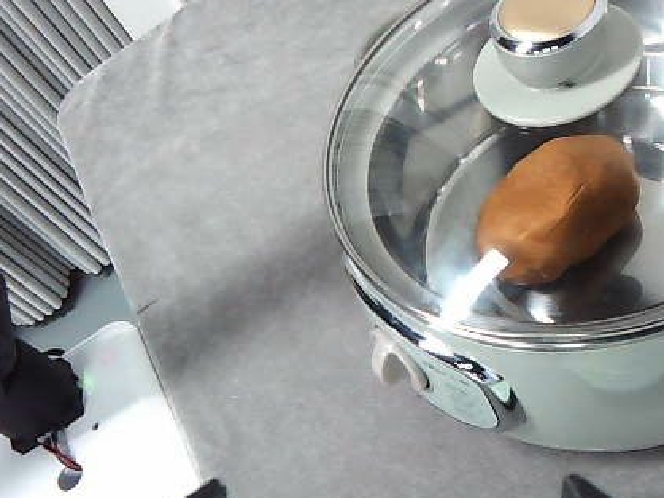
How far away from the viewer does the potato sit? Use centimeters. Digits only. 34.8
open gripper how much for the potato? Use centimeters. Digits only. 8.2
